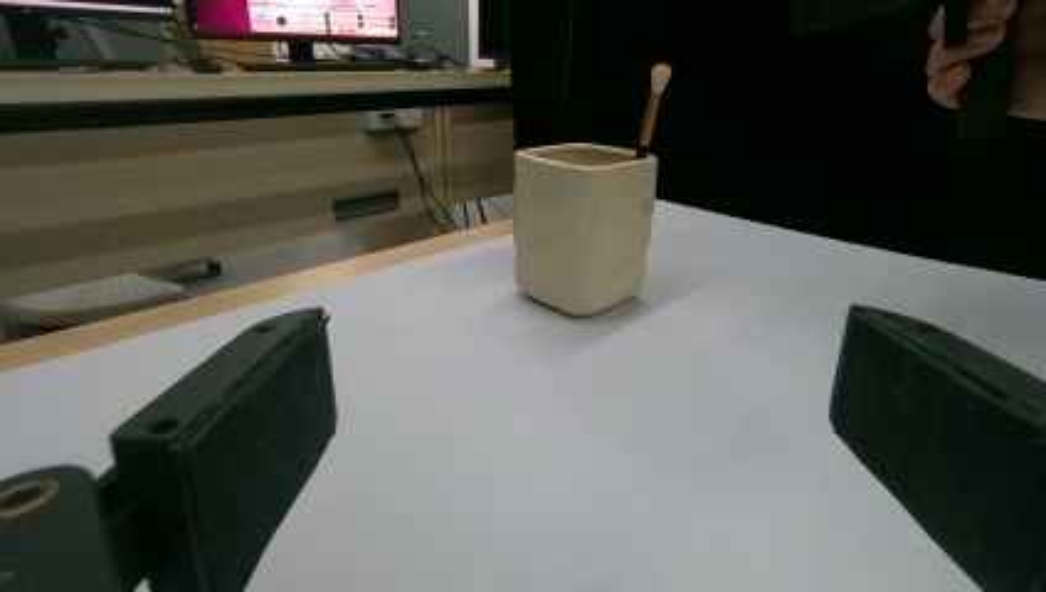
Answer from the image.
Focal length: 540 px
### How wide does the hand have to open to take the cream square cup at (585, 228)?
I'd put it at 96 mm.

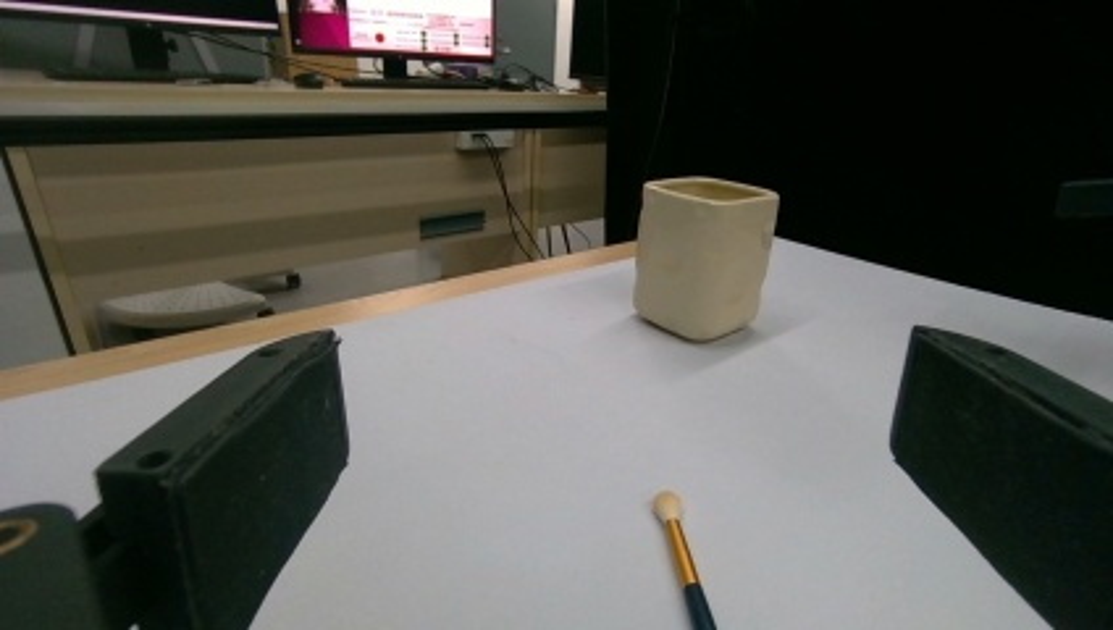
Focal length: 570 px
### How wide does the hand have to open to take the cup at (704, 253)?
I'd put it at 99 mm.

